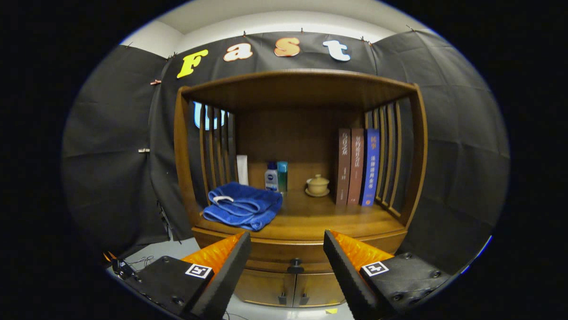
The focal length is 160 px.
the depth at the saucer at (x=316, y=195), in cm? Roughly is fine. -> Roughly 52 centimetres
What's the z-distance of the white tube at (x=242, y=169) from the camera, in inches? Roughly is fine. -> Roughly 22 inches
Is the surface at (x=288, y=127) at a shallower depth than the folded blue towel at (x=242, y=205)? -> No
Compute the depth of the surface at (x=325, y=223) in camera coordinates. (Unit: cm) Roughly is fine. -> Roughly 34 centimetres
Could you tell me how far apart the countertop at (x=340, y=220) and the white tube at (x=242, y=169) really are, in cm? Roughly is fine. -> Roughly 39 centimetres
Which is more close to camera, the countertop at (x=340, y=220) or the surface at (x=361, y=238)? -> The surface at (x=361, y=238)
